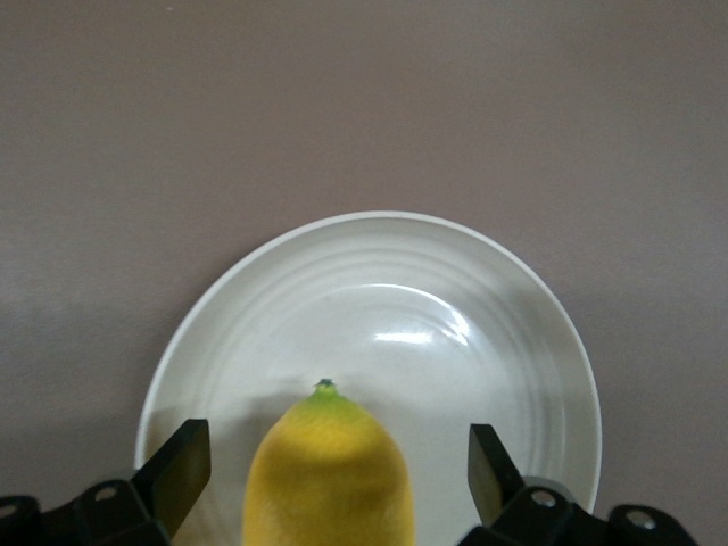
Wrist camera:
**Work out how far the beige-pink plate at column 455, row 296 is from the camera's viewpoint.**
20.6 centimeters

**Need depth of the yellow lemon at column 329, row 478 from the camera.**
14.3 centimeters

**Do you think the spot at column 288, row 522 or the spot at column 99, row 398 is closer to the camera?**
the spot at column 288, row 522

